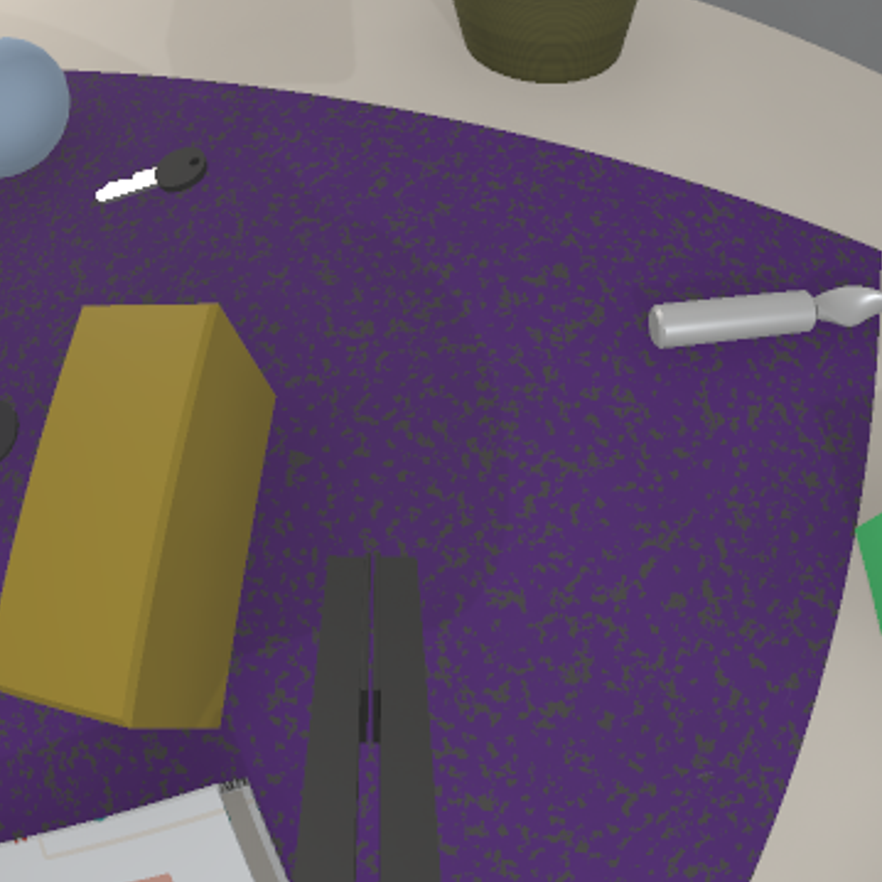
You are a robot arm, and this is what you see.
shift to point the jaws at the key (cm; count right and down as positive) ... -7.5, -7.0
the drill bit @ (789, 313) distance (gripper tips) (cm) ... 13.0
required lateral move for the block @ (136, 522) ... left
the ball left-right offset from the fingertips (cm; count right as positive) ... -13.3
